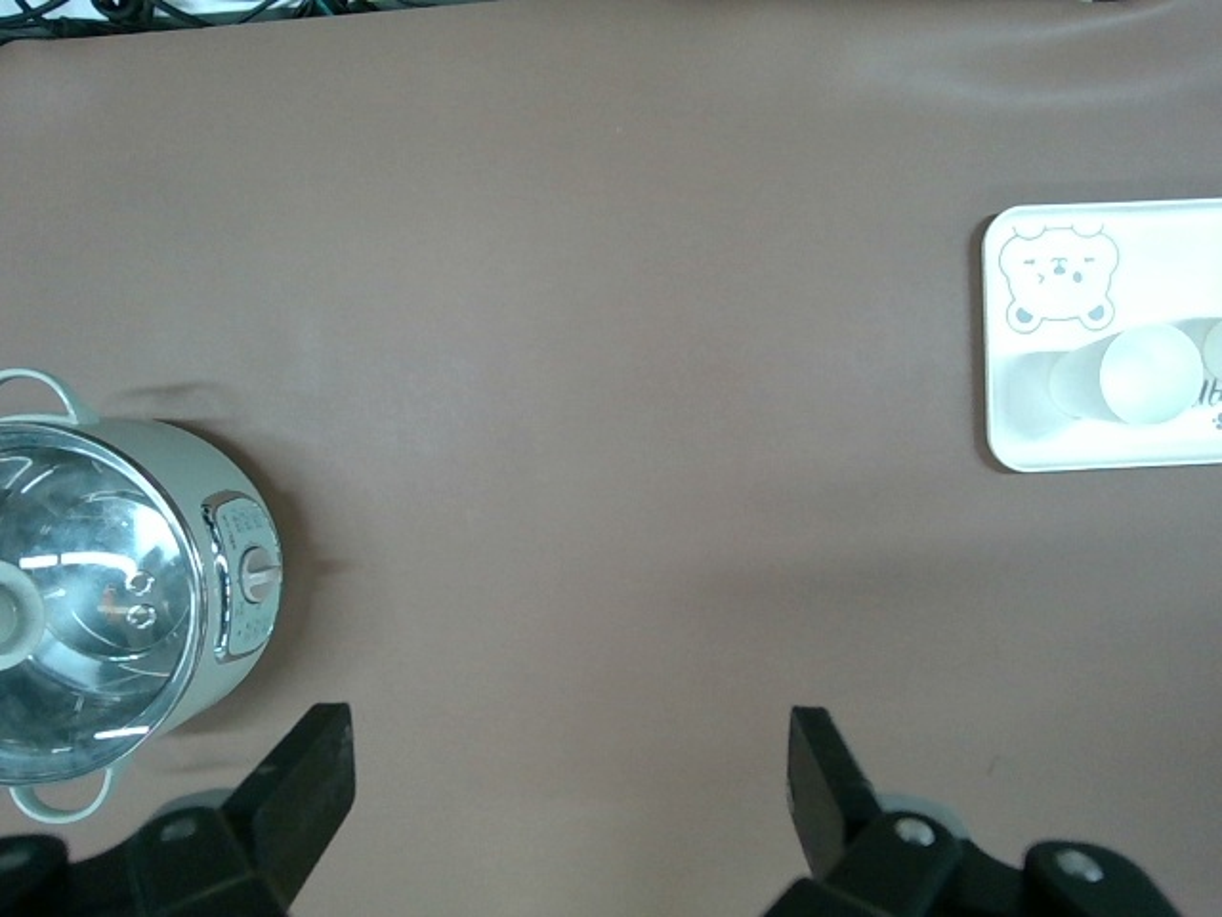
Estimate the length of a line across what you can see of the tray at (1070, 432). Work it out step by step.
Real span ≈ 22.3 cm
Edge pixels: (1100, 203), (1105, 468)
Apparent span = √((1105 − 1100)² + (468 − 203)²) = 265 px
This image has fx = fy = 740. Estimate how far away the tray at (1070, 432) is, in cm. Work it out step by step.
Distance from the camera = focal length × real span / apparent span = 740 × 22.3 / 265 = 62.3 cm
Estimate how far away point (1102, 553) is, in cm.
63.0
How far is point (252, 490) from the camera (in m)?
0.58
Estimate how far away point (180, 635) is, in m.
0.55
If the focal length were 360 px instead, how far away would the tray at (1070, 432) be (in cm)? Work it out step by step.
Distance from the camera = focal length × real span / apparent span = 360 × 22.3 / 265 = 30.3 cm
